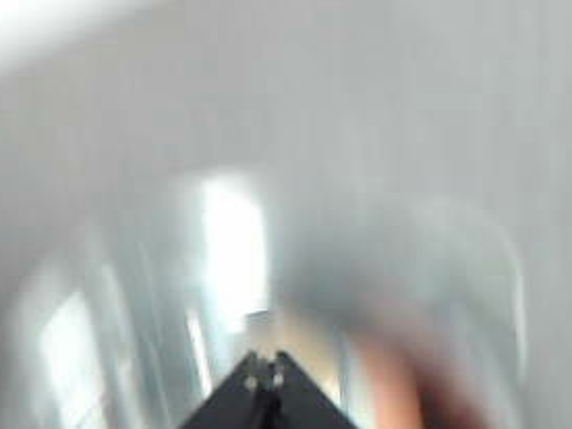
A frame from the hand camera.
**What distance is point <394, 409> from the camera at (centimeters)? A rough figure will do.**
I'd estimate 44 cm.

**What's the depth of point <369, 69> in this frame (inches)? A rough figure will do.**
27 in from the camera.

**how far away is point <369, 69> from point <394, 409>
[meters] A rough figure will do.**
roughly 0.32 m

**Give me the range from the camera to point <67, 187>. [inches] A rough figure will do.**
It's about 24 in away.

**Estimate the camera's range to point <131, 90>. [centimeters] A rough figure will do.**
67 cm.

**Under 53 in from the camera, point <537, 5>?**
Yes

